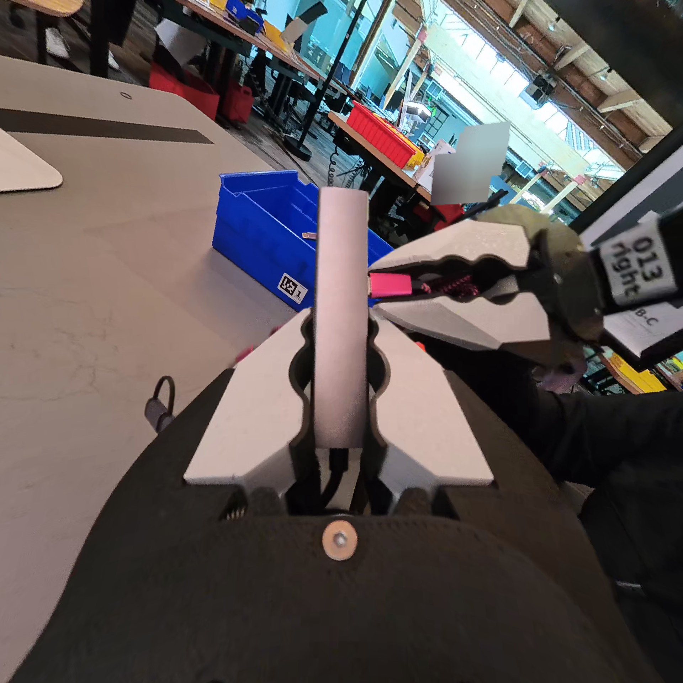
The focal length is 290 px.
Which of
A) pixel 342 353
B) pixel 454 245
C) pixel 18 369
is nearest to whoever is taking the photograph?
pixel 342 353

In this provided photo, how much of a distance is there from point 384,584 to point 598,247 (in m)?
0.23

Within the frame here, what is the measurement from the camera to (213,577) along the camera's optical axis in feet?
0.15

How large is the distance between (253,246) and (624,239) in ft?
1.20

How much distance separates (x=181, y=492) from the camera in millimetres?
60

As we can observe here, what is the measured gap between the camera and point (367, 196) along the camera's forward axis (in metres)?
0.12

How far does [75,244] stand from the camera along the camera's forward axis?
0.30 m

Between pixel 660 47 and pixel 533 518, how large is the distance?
4.91 meters

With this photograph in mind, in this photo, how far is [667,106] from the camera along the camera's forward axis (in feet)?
9.67

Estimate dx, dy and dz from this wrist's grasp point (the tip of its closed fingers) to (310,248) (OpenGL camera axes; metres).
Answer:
(-0.039, 0.100, -0.204)

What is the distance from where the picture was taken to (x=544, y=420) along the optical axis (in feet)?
1.18

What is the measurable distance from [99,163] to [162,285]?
9.33 inches

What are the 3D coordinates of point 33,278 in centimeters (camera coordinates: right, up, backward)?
(-27.6, 5.6, -25.7)

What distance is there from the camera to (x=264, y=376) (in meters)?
0.09

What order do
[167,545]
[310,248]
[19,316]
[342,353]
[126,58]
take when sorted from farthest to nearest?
1. [126,58]
2. [310,248]
3. [19,316]
4. [342,353]
5. [167,545]

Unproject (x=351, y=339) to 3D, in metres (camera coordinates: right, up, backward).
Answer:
(0.004, 0.001, -0.110)

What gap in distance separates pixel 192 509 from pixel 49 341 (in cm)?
27.4

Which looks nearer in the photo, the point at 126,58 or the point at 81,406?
the point at 81,406

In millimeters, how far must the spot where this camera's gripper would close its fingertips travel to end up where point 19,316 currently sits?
274

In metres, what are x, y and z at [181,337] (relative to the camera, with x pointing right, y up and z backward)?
(-0.167, 0.004, -0.299)

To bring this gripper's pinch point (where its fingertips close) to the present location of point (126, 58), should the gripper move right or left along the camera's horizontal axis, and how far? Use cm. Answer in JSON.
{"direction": "left", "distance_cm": 188.2}

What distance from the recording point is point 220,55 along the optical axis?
2468 mm

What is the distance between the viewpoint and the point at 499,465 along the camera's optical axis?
65mm

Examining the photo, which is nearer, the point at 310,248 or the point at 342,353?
the point at 342,353

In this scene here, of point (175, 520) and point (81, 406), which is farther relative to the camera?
point (81, 406)

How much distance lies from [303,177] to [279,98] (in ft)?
4.53

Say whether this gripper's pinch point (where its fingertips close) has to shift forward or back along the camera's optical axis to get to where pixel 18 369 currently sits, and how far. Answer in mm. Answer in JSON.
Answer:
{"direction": "forward", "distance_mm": 60}
